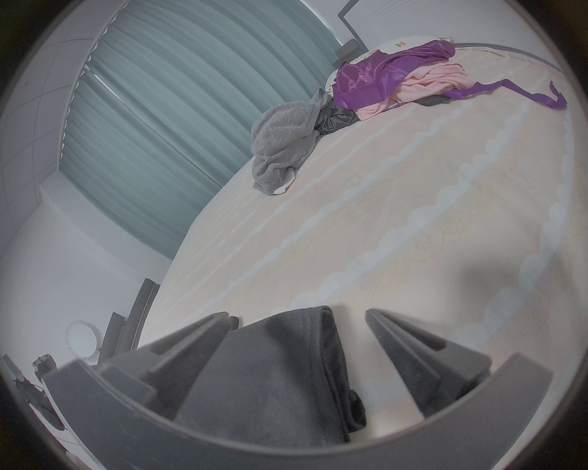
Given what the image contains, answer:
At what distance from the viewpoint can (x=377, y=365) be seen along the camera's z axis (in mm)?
66

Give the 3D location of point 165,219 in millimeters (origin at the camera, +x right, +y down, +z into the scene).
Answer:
(-1626, -203, 1667)

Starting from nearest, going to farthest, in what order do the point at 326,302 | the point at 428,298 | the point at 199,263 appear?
the point at 428,298, the point at 326,302, the point at 199,263

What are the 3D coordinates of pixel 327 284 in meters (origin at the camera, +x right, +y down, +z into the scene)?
(0.026, 0.038, 0.120)

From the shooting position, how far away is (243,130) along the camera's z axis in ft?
3.981

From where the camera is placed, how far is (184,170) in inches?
52.91

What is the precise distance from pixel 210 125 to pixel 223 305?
1549 millimetres

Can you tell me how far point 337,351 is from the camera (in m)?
0.081

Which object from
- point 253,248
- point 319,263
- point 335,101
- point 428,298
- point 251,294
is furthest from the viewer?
point 335,101

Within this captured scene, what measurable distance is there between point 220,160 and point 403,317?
1.677 m

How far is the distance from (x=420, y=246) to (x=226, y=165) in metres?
1.650

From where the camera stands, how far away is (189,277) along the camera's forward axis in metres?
0.396

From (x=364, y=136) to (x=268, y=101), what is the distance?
1.341 metres

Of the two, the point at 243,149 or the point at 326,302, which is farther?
the point at 243,149

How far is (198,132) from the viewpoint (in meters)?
1.140

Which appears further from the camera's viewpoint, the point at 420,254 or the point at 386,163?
the point at 386,163

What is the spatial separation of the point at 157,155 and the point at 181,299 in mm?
1653

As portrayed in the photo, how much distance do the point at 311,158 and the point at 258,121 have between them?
165 mm

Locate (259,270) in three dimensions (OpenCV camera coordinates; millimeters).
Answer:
(-42, 44, 189)

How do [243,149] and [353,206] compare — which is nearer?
[353,206]

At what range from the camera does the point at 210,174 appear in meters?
1.427

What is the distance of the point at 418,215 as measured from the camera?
0.098 m

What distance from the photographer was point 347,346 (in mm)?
83
